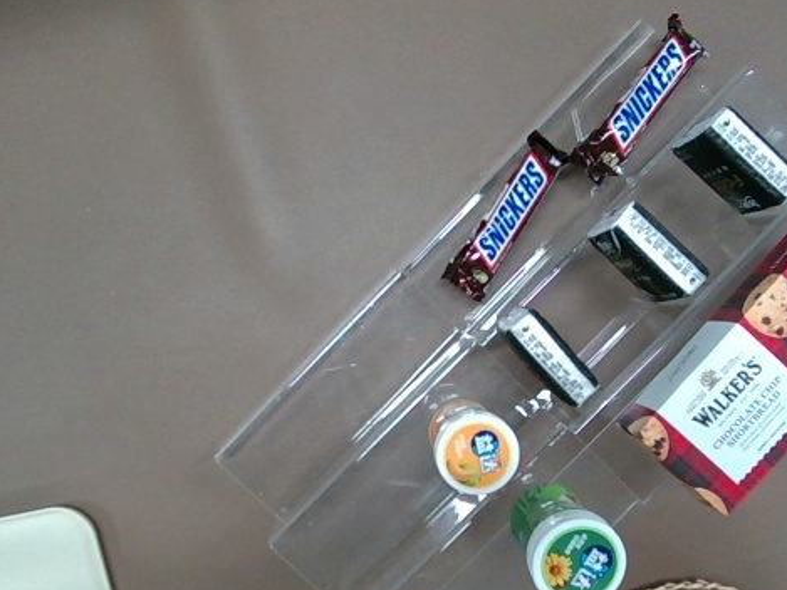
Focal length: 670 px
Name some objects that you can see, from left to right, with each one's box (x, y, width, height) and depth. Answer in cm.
1. chocolate bar: [441, 131, 128, 171]; 52.0 cm
2. chocolate bar: [500, 307, 99, 100]; 43.5 cm
3. chocolate bar: [571, 13, 134, 171]; 51.1 cm
4. chocolate bar: [589, 201, 119, 101]; 42.3 cm

